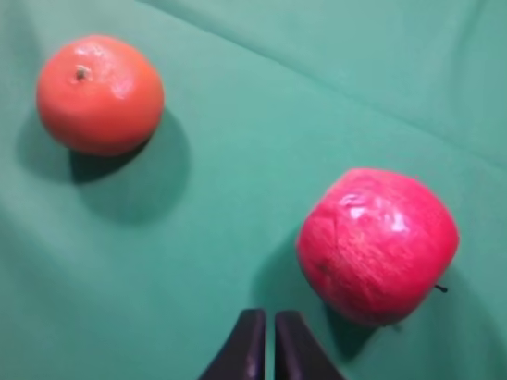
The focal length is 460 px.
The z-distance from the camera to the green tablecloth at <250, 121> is 316 millimetres.
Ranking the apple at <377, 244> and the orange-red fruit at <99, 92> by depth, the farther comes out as the orange-red fruit.
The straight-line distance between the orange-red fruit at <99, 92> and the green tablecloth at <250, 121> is 99 millimetres.
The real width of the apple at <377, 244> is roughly 66 millimetres.
